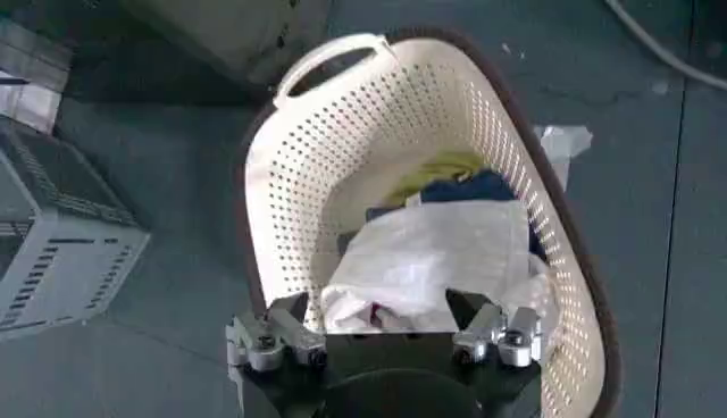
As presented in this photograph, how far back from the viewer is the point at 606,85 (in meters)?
0.34

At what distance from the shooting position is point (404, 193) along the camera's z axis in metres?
0.40

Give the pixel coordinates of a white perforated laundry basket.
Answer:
[284, 170]

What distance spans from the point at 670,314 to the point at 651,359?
41 millimetres

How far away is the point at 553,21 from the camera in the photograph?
14.44 inches

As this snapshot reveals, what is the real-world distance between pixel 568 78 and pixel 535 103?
0.04 metres

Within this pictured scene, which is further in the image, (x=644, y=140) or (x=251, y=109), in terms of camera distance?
(x=251, y=109)

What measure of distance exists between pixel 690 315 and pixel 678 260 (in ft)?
0.14

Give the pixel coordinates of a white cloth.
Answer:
[425, 261]

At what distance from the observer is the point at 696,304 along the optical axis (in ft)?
0.99

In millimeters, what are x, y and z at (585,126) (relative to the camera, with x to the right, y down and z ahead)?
(209, -77, 346)

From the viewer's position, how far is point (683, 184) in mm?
313

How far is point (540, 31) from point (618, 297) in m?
0.26

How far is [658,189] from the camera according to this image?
31.9 centimetres

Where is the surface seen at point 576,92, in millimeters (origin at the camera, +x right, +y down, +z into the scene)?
(204, -111, 352)

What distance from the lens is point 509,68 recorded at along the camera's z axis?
37.8cm

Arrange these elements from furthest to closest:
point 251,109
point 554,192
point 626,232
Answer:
point 251,109 > point 626,232 > point 554,192

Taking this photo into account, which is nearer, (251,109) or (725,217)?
(725,217)

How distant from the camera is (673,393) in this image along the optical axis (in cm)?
30.0
